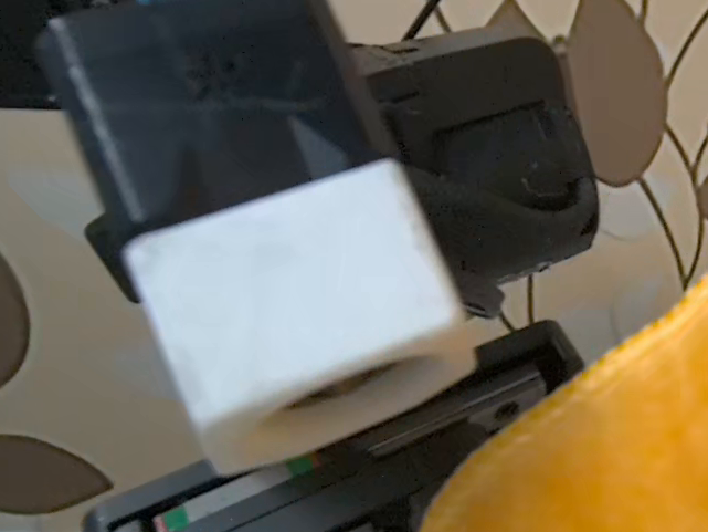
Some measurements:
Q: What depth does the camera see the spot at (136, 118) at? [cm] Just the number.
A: 9.9
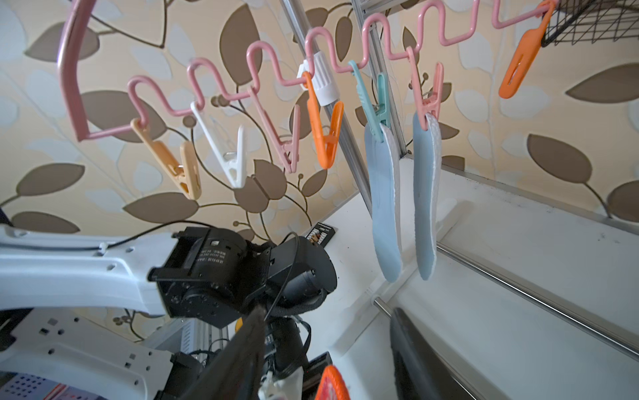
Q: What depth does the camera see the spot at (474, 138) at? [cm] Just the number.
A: 53.2
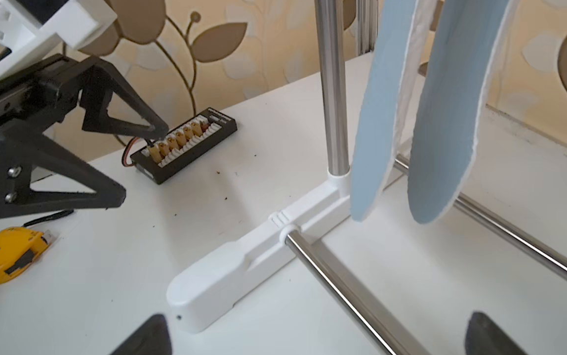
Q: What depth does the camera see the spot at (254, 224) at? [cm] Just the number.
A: 39.9
